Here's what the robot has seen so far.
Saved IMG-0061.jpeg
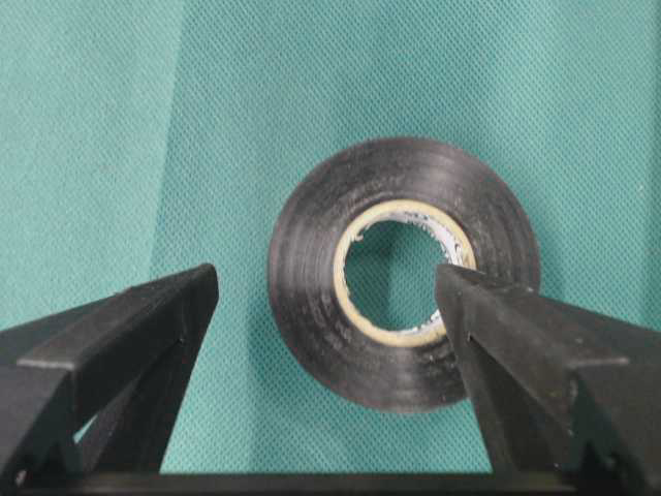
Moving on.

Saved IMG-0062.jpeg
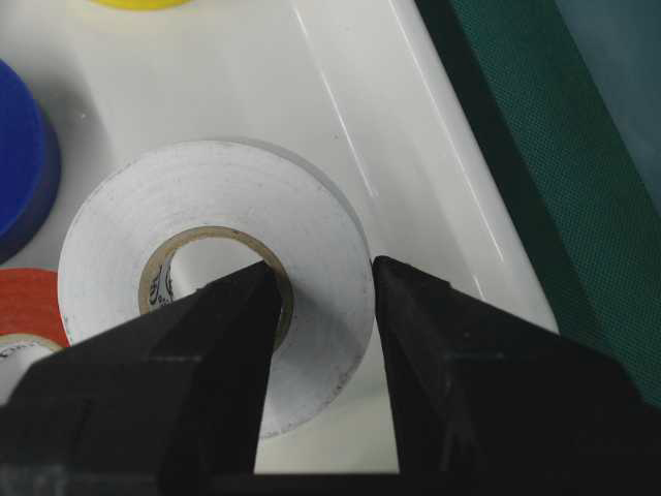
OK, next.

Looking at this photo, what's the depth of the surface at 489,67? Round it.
25 cm
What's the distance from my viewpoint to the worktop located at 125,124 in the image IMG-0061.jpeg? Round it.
19 cm
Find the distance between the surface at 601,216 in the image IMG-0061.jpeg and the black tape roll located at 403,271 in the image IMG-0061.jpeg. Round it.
6 cm
